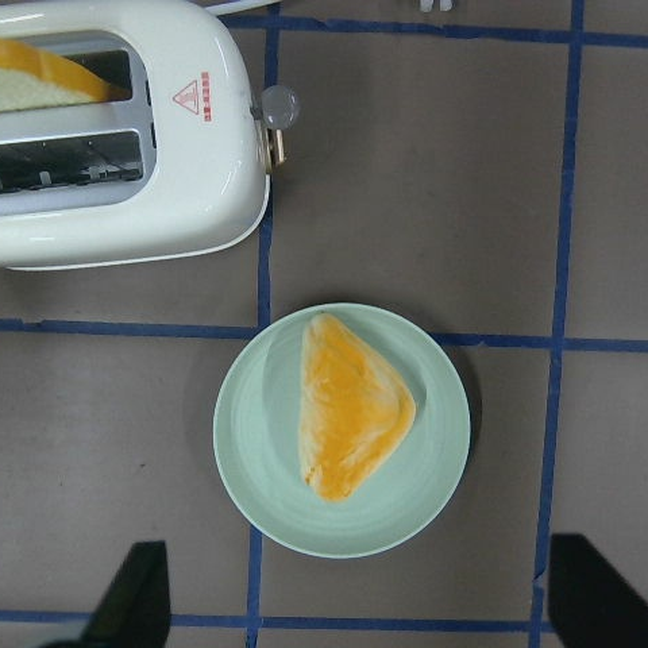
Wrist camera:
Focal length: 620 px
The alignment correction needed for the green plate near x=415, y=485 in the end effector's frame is 7.3 cm right and 10.3 cm down.
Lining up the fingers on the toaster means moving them 9.3 cm left and 12.1 cm up.
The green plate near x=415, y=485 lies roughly 35.7 cm from the fingertips.
